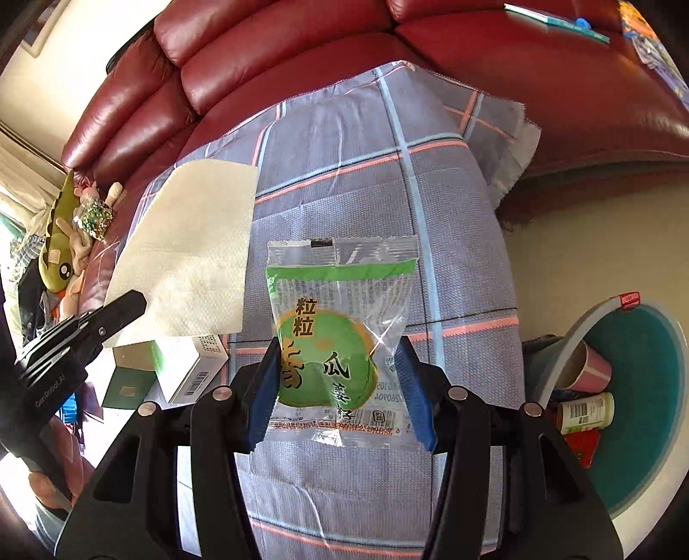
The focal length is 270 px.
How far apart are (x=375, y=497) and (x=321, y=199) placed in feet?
0.76

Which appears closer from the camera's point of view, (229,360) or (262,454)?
(262,454)

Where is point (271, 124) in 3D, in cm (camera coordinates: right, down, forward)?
(-9.7, -21.6, 31.9)

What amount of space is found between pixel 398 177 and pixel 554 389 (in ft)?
0.71

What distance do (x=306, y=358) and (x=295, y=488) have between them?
0.13m

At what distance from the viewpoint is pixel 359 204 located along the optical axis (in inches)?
8.01

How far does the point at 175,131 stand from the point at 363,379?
1035mm

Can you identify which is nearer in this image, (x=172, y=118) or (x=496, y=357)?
(x=496, y=357)

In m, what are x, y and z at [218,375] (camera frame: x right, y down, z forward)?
(-0.108, 0.086, 0.205)

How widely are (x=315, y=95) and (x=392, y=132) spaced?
0.20m

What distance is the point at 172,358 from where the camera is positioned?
0.19 metres

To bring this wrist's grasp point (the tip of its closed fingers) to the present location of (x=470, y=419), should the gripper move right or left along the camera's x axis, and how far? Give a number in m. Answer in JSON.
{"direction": "right", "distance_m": 0.036}

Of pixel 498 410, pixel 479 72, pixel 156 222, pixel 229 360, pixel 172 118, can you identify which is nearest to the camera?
pixel 498 410

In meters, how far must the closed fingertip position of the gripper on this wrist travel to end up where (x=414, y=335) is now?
0.05

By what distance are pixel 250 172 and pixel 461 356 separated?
0.20 metres

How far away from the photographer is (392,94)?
0.23 m

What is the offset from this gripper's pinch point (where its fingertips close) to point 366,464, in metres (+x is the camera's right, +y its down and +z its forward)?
(0.015, 0.081, 0.008)

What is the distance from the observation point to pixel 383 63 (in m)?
0.40

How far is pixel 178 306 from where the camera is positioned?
0.530 ft

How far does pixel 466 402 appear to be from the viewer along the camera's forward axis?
70 mm

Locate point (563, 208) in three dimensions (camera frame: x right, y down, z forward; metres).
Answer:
(0.508, -0.159, 0.428)

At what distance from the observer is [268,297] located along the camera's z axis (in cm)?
20.9

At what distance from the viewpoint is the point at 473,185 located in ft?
0.56

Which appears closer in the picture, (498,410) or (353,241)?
(498,410)

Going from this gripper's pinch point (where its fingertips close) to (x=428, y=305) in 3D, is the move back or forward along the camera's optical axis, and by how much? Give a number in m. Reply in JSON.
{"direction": "forward", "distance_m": 0.028}

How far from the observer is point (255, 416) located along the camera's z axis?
2.84 inches

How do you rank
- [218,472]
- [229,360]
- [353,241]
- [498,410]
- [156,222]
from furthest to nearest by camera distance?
[229,360] → [156,222] → [353,241] → [498,410] → [218,472]
